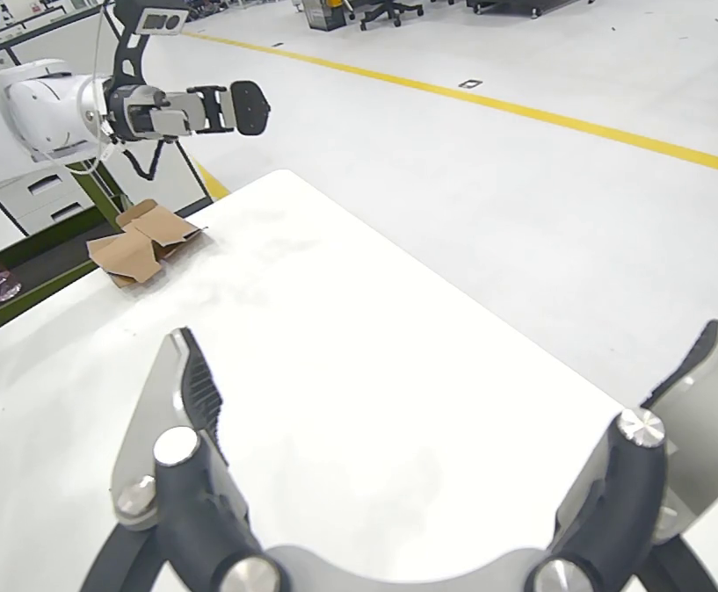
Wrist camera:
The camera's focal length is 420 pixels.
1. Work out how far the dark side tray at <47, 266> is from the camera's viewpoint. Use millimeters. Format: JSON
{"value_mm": 1122}
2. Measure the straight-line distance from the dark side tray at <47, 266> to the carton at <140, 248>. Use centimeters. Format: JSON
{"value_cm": 63.0}
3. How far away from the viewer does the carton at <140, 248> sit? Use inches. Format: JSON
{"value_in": 26.4}
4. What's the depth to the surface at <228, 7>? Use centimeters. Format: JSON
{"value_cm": 465.1}
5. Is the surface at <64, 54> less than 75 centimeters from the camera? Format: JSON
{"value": false}
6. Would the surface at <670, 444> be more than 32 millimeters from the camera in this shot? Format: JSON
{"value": true}
